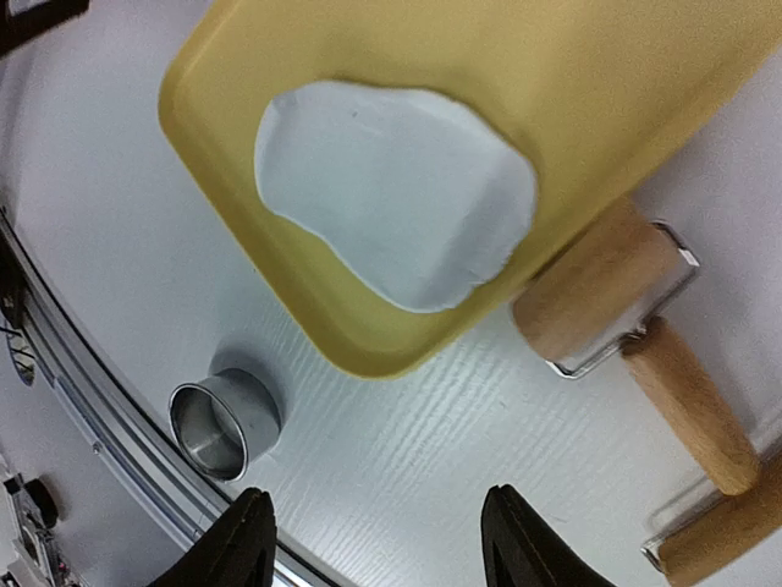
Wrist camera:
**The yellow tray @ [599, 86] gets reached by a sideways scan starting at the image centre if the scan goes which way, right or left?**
Right.

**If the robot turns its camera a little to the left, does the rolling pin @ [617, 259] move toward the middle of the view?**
No.

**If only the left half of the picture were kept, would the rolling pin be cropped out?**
Yes.

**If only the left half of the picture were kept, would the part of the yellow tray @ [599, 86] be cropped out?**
Yes.

